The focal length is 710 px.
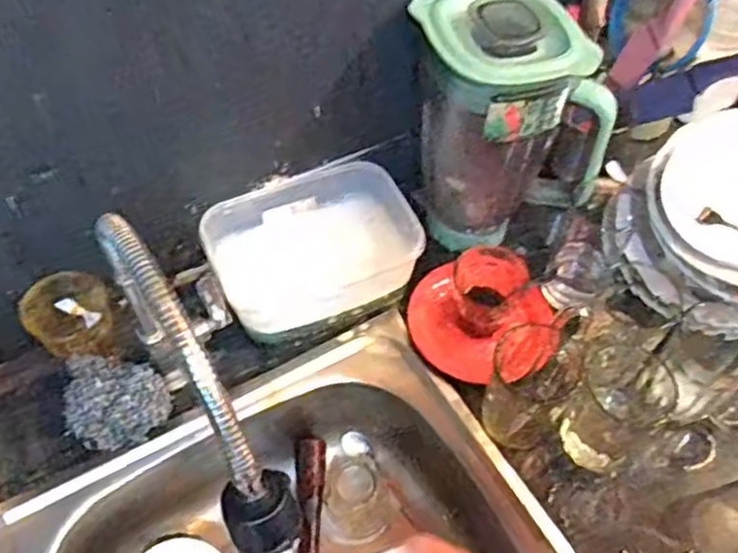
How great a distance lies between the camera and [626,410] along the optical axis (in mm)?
645

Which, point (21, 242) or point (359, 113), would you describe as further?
point (359, 113)

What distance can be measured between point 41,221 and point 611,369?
1.689ft

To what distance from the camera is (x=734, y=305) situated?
26.06 inches

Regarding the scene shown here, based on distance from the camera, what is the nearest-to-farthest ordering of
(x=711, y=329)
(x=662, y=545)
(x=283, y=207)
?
1. (x=662, y=545)
2. (x=711, y=329)
3. (x=283, y=207)

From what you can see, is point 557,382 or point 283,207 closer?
point 557,382

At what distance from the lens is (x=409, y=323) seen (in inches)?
28.78

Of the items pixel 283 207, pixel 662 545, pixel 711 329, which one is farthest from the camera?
pixel 283 207

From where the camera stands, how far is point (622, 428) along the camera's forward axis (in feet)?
2.12

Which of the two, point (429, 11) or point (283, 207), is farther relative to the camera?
point (283, 207)

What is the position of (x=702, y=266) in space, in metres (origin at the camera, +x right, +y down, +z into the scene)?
(0.326, -0.009, 0.672)

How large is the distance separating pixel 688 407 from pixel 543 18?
0.37 meters

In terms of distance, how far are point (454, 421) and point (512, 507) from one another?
96mm

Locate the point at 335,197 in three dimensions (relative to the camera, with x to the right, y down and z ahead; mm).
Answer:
(-34, -83, 771)

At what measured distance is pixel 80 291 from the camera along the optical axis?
0.70m

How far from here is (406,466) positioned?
75.1cm

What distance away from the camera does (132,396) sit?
646 mm

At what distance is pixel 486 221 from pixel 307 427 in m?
0.30

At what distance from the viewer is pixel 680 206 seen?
0.69m

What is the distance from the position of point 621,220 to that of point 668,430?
222mm

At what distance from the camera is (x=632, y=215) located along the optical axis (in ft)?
2.40

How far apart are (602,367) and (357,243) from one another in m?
0.28

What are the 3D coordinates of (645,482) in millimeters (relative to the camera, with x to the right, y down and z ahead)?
(263, 196, 644)
